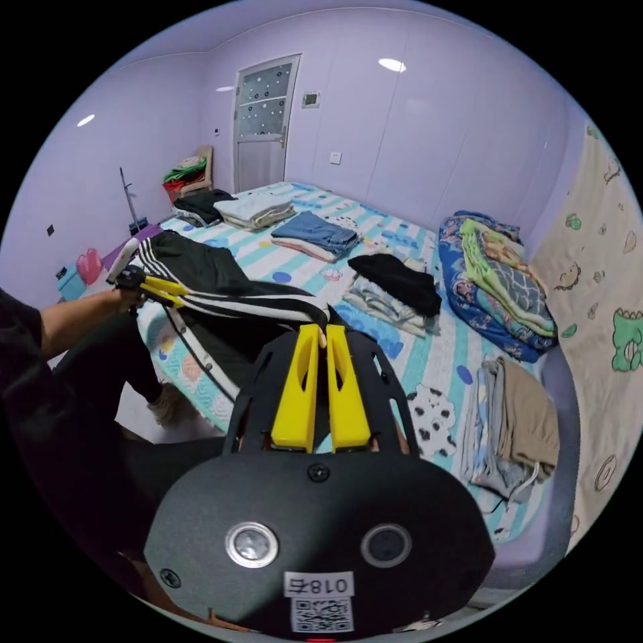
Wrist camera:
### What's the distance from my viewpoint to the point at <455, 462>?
34.9 cm

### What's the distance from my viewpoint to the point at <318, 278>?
70.5 cm

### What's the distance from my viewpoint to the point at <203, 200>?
85.8 cm

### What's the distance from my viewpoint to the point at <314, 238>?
78.0 cm

